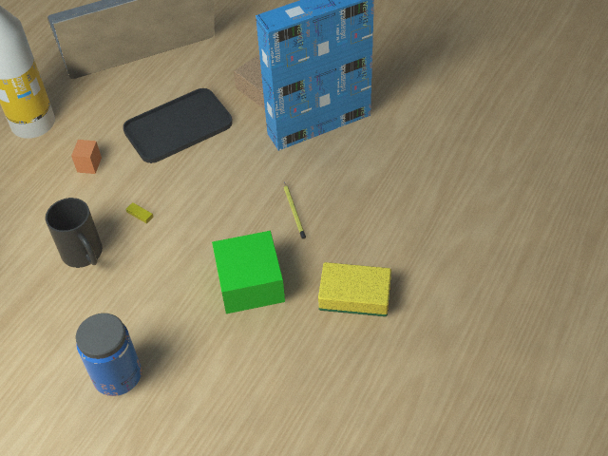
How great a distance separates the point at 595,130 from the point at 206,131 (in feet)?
2.446

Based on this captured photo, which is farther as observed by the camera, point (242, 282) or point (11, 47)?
point (11, 47)

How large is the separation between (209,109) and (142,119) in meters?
0.132

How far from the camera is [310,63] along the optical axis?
5.178ft

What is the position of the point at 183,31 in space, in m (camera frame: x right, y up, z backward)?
(-0.249, 0.406, -1.856)

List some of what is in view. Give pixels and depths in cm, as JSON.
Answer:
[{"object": "jar", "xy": [108, 354], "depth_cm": 131.0}, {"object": "pencil", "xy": [294, 212], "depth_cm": 160.7}]

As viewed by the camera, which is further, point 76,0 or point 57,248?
point 76,0

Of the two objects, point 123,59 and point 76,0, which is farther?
point 76,0

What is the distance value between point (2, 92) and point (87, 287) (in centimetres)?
42.1

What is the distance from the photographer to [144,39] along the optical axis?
1826 mm

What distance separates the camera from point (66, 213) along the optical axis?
60.92 inches

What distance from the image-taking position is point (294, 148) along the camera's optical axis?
1.713 metres

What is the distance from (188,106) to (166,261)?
377 millimetres

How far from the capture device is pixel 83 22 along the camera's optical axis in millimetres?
1696

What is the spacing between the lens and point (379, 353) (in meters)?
1.433

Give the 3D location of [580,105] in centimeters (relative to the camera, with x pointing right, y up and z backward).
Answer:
(54.1, 23.9, -175.4)

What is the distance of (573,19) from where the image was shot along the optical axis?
6.273 ft

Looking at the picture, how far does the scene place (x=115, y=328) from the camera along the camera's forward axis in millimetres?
1328
